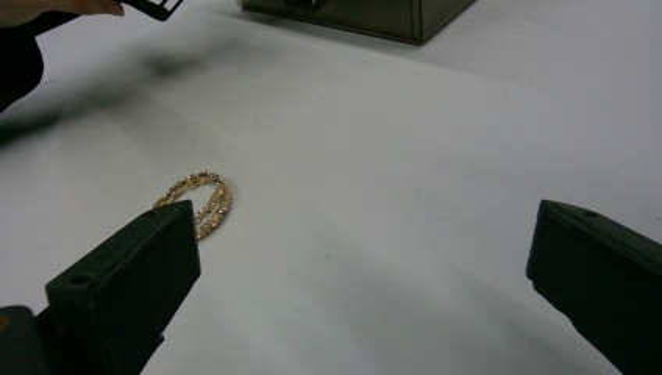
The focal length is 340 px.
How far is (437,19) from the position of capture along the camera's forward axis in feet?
0.772

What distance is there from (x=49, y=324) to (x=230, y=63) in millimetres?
270

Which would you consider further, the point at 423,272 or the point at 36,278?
the point at 36,278

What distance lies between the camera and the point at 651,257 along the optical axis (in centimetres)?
6.1

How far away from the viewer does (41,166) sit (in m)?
0.249

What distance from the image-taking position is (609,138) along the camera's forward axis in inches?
5.94

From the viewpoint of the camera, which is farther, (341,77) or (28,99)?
(28,99)

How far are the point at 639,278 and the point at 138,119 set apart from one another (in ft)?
0.969

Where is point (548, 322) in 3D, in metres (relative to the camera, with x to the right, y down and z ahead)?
(0.072, 0.044, 0.110)

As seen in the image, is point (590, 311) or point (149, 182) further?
point (149, 182)

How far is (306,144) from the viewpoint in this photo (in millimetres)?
195

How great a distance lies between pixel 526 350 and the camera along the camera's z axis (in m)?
0.106

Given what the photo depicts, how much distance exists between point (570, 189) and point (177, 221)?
14.8 cm

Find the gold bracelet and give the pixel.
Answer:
(197, 202)

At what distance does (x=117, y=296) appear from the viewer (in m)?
0.059

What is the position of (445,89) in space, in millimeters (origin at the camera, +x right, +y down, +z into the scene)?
(68, -58, 199)

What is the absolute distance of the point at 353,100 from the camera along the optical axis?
0.213 metres

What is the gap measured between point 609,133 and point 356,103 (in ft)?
0.417
